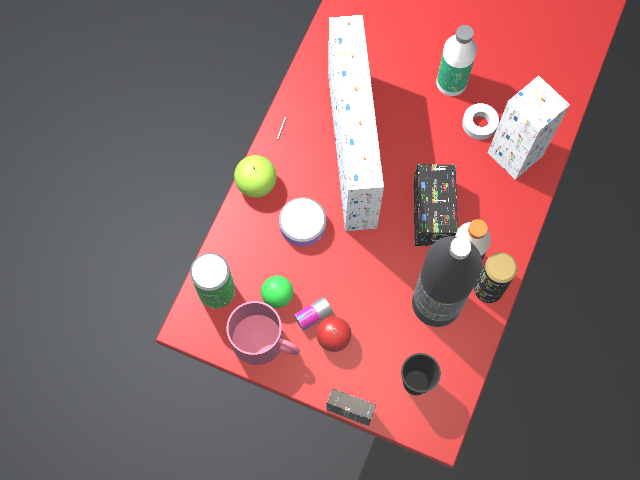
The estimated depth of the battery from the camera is 167 cm.
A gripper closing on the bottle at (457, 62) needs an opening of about 6 cm.
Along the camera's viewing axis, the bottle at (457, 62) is 172 cm out.
